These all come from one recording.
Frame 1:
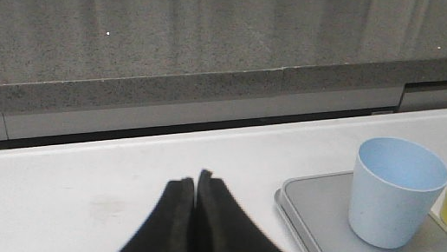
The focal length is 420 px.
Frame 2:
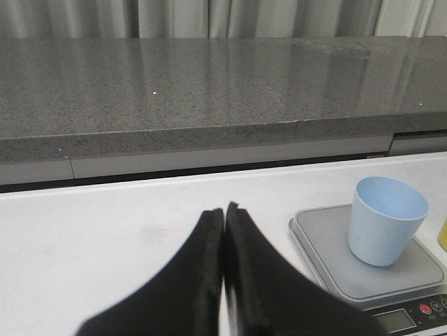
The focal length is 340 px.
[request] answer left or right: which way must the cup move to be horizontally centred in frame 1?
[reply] Left.
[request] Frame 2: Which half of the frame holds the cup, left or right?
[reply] Right.
